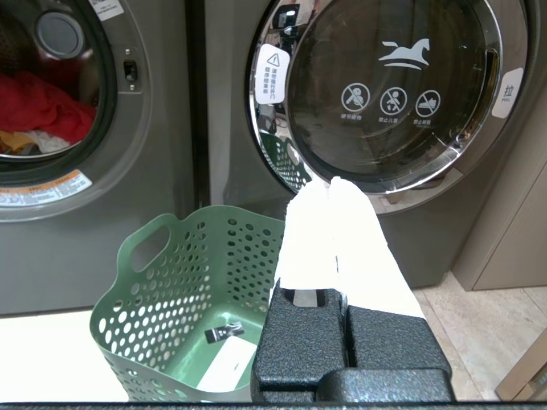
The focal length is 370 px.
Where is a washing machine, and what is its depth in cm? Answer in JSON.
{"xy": [370, 91], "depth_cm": 67.7}
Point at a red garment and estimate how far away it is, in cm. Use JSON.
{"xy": [23, 104], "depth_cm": 92.3}
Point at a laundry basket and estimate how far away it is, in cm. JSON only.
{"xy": [195, 295], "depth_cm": 81.5}
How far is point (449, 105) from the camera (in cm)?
72.7
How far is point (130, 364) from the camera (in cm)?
48.7
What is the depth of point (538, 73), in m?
0.73
